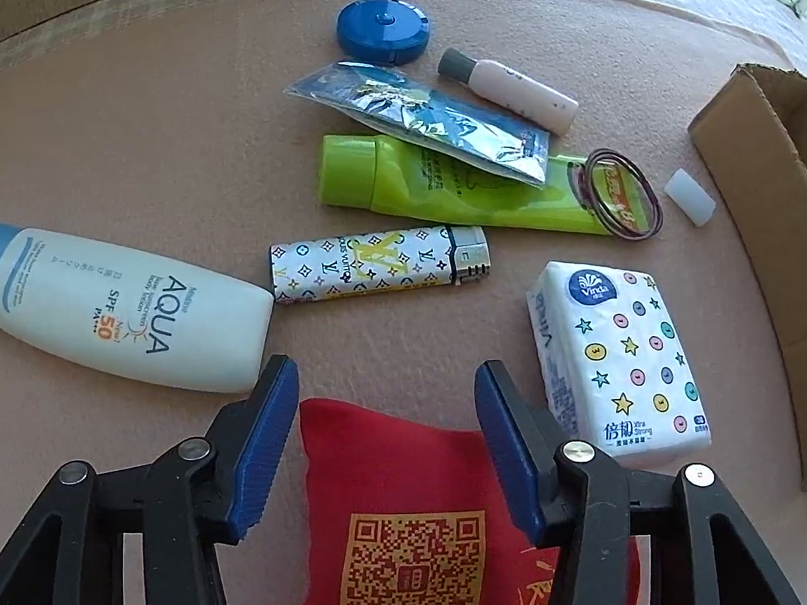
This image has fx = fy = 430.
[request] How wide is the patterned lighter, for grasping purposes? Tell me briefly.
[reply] My estimate is 2.2 cm.
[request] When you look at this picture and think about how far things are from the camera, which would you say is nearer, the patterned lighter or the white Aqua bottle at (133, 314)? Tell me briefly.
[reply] Closer: the white Aqua bottle
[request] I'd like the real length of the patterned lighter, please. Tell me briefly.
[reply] It comes to about 8.2 cm.
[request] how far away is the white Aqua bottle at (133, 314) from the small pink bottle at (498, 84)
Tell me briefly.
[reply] ~18.7 cm
